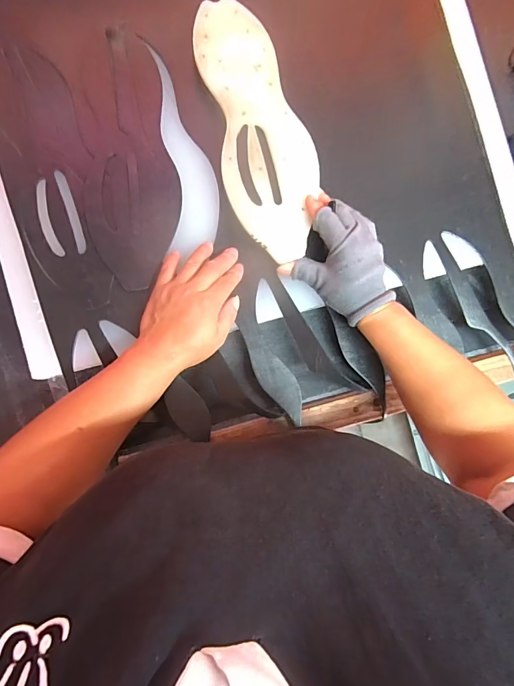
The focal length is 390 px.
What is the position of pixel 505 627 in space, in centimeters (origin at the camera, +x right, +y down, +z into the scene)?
(10.0, 11.5, 15.1)

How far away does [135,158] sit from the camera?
421mm

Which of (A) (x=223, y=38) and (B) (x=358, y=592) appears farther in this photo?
(A) (x=223, y=38)

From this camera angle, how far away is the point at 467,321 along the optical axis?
0.468m

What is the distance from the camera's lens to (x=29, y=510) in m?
0.260

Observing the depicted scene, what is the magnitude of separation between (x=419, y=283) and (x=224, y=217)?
233mm

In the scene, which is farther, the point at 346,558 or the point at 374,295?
the point at 374,295

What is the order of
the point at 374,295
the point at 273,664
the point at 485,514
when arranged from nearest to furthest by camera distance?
the point at 273,664
the point at 485,514
the point at 374,295

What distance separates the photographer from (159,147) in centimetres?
42.9

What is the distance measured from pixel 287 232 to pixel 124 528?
0.321 metres

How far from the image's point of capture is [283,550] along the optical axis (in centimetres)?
18.1

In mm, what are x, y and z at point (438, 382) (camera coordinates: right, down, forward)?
(163, 36, 351)

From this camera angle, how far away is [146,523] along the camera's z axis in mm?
194

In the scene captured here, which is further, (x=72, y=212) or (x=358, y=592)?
(x=72, y=212)

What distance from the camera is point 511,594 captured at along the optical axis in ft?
0.532

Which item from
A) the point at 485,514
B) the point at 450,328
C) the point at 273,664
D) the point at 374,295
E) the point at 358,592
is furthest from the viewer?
the point at 450,328

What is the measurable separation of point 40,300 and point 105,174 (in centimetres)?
14.8

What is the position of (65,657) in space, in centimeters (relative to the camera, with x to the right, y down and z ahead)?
(-7.6, 12.4, 14.4)

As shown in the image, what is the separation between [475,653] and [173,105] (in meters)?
0.511

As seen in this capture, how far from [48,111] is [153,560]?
0.447m

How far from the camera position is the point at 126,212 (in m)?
0.412

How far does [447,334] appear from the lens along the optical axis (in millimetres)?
457

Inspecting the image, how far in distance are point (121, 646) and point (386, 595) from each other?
112 mm
